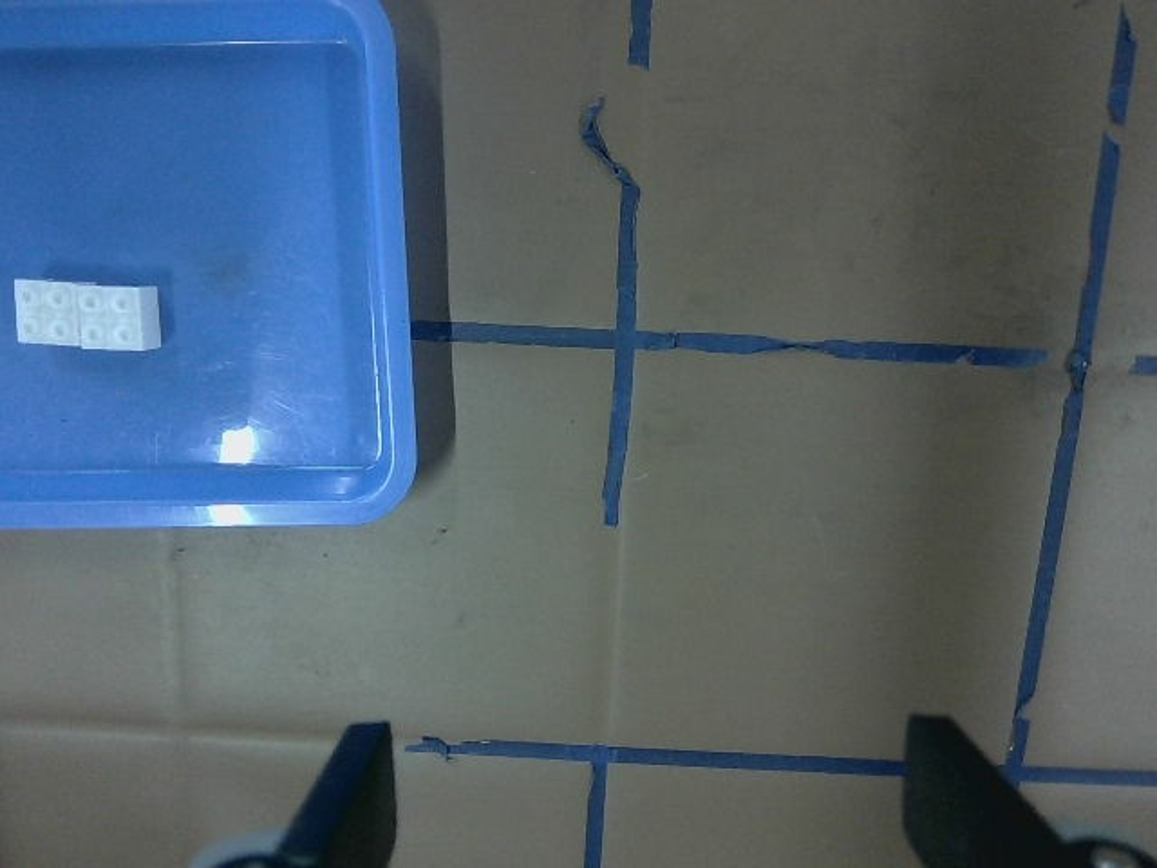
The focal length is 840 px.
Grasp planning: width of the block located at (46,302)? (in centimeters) That'd be about 3.1 cm.
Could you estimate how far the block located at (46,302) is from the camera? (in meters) 0.421 m or so.
